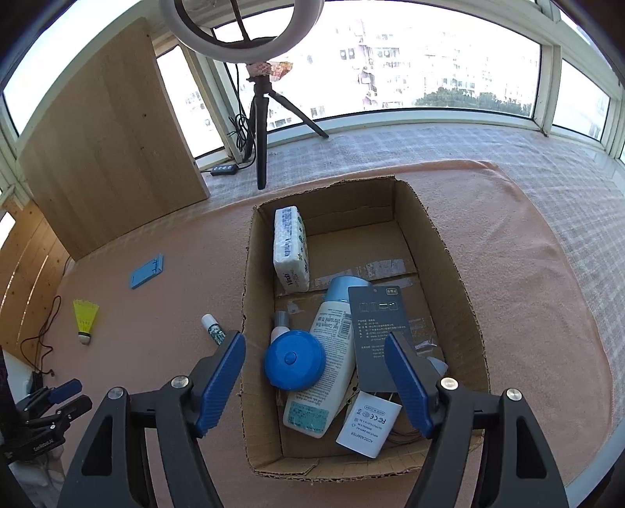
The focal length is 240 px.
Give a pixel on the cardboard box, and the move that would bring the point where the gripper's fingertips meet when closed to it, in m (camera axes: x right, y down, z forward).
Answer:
(460,290), offset (0.112, -0.022, 0.031)

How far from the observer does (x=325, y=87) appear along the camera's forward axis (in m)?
0.413

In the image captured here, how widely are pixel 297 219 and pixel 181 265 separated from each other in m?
0.209

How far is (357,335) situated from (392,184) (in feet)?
0.548

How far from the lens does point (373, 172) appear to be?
0.348m

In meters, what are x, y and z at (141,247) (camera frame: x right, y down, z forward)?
(-0.343, -0.048, 0.389)

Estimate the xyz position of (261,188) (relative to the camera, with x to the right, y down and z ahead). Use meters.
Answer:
(-0.090, -0.142, 0.389)

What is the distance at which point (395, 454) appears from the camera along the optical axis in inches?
5.43

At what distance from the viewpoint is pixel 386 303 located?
0.671 feet

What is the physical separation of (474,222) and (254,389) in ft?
1.043

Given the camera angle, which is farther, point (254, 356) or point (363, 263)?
point (363, 263)

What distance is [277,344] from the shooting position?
0.188 m

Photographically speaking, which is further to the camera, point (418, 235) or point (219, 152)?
point (219, 152)

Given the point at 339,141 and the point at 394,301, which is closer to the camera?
the point at 394,301

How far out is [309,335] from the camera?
0.605ft

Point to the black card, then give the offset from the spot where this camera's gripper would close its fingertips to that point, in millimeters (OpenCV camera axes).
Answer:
(377, 324), offset (52, 8, 63)

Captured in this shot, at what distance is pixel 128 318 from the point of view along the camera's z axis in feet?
0.969

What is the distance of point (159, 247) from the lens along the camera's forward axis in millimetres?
369

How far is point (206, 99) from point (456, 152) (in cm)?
49.3
